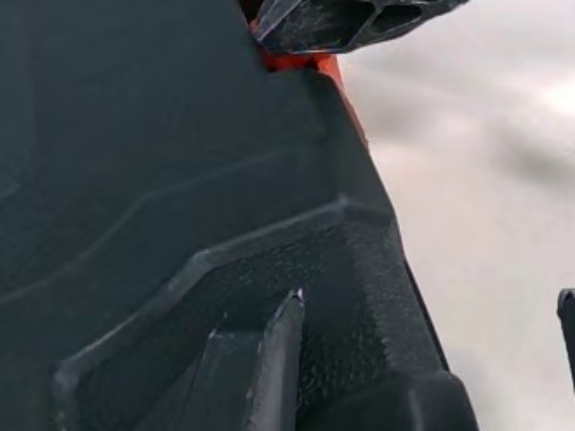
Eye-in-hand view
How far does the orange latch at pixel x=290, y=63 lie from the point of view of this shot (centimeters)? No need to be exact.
14 cm
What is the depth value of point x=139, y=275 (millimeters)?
111 mm
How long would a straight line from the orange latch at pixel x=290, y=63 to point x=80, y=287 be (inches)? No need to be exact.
2 in
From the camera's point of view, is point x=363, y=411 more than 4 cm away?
yes
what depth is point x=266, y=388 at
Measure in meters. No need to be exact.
0.08 m
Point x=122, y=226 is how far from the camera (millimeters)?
117 mm
